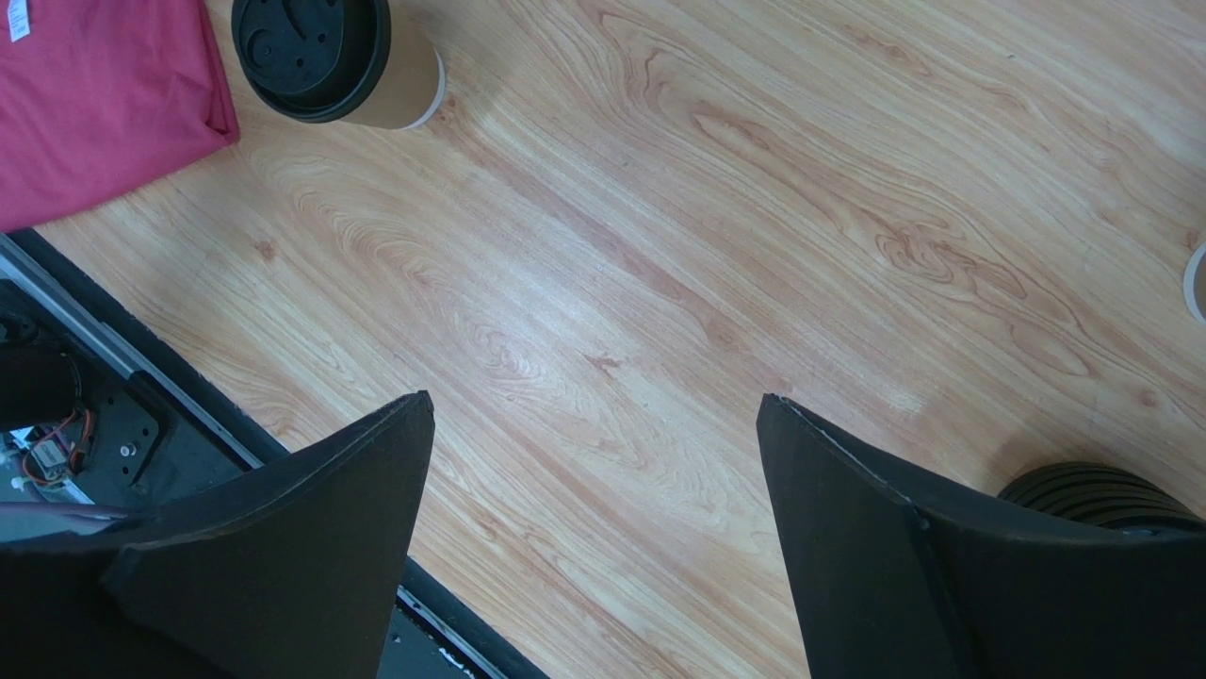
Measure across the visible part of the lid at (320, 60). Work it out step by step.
Real size: about 7.7 cm
Edges: (240, 60), (384, 60)
Size in pixels = 384 - 240 = 144 px
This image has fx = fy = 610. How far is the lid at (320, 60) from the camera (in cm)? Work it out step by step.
Distance = focal length * real size / size in pixels = 610 * 7.7 / 144 = 32.6 cm
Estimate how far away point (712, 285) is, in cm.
36.6
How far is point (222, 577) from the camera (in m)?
0.068
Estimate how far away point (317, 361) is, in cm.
44.1
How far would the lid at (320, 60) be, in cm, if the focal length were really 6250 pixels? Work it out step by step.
Distance = focal length * real size / size in pixels = 6250 * 7.7 / 144 = 334.2 cm
